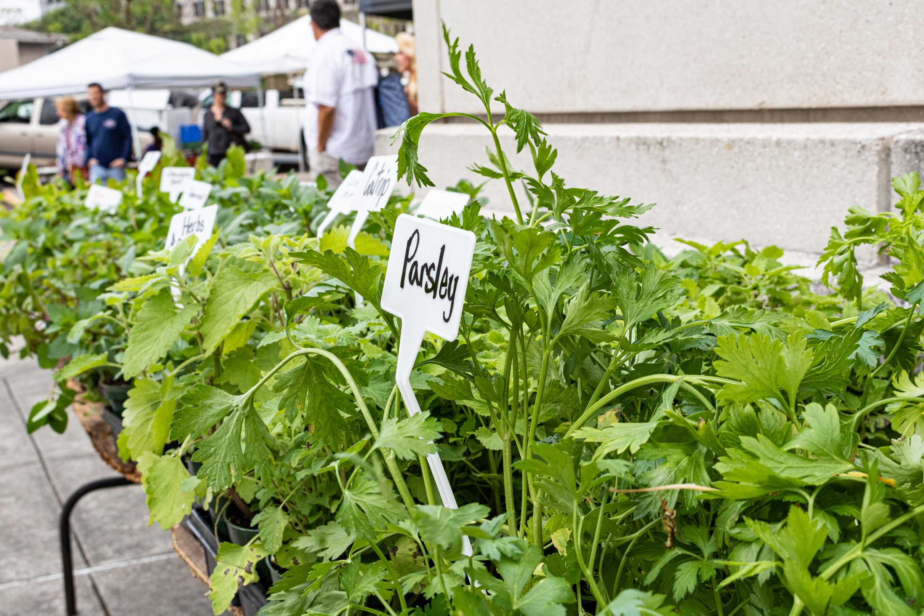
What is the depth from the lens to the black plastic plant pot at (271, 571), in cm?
114.7
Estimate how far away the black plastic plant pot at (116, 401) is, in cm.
199.9
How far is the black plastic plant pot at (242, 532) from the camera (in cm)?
121.1
